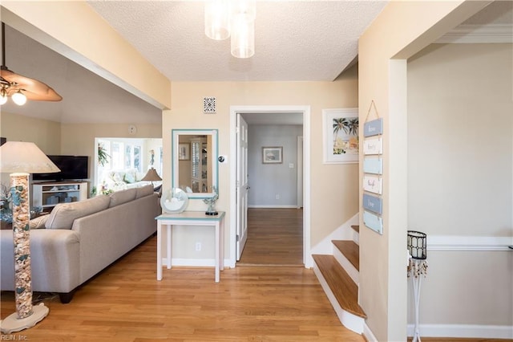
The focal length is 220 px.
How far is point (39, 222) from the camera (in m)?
2.25
